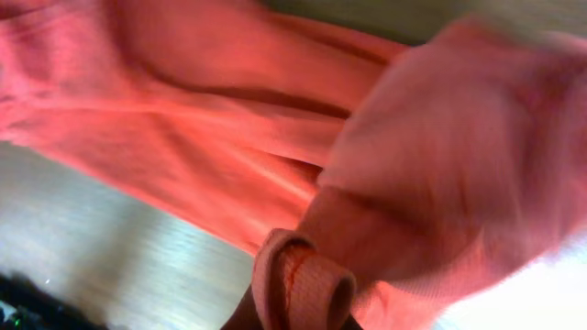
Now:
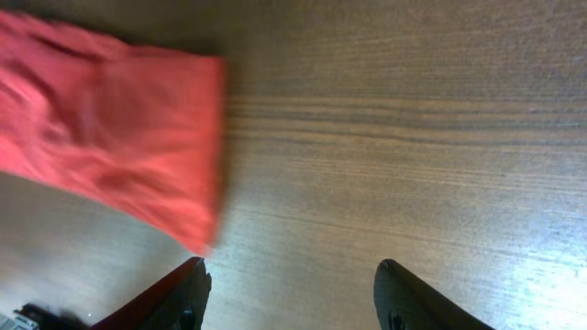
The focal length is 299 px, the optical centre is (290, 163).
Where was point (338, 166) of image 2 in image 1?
hidden
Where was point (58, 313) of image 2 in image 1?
[9, 276]
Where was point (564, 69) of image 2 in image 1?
out of view
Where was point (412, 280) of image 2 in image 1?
on the gripper
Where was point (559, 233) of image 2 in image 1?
out of view
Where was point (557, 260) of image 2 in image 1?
out of view
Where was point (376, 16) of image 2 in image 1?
out of view
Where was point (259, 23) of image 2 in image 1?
out of view
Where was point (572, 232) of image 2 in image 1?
out of view
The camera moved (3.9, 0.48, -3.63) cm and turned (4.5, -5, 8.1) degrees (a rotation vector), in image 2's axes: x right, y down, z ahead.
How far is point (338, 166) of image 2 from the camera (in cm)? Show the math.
Match in image 1: hidden, so can't triangulate
Depth by eye ≈ 23.3 cm
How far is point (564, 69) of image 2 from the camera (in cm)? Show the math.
Match in image 1: out of view, so can't triangulate
Depth by eye ≈ 16.5 cm
